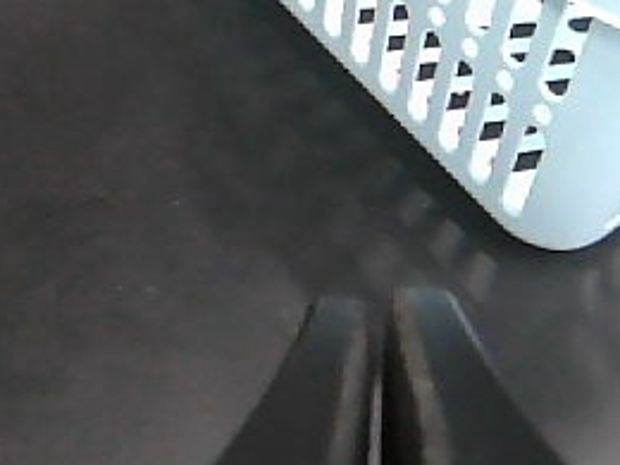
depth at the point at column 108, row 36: 48 centimeters
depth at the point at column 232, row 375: 40 centimeters
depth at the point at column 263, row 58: 49 centimeters
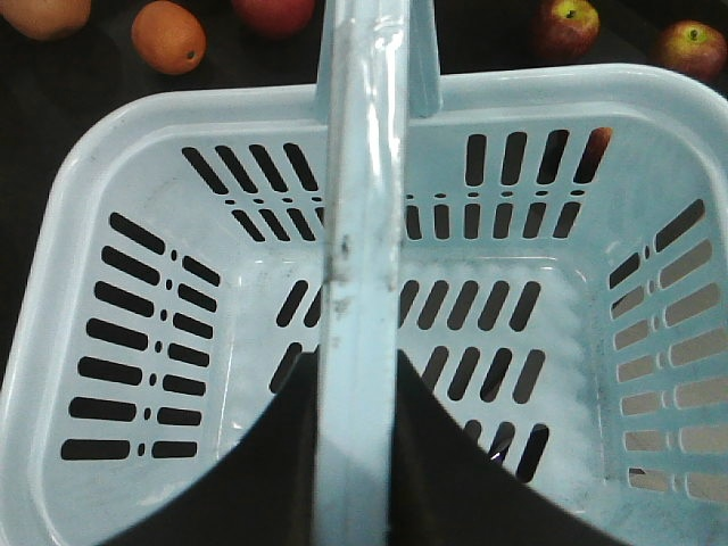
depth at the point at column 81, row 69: 67 centimeters
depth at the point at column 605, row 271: 31 centimeters
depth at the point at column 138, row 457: 27 centimeters
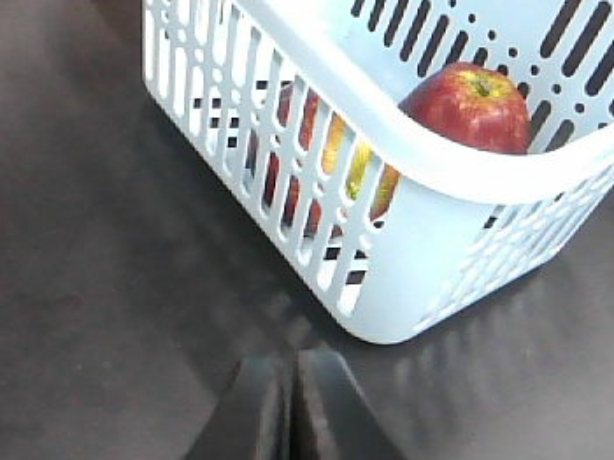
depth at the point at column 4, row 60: 53 centimeters
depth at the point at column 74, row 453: 38 centimeters
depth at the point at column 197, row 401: 40 centimeters
